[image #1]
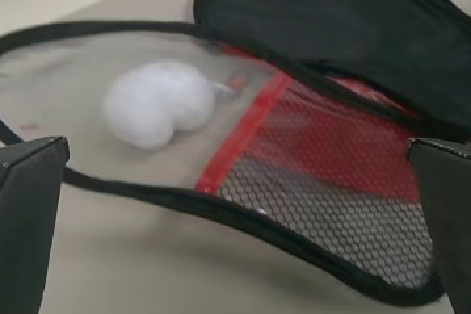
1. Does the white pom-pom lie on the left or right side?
left
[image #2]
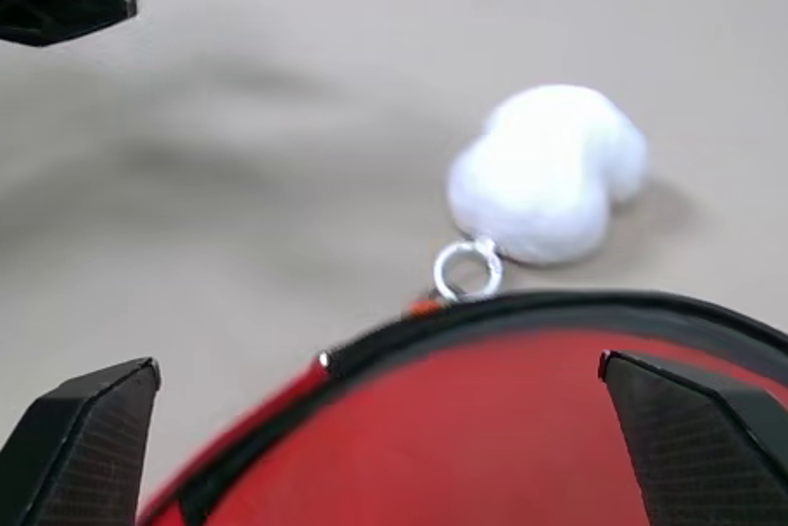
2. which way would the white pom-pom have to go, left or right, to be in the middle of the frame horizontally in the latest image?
left
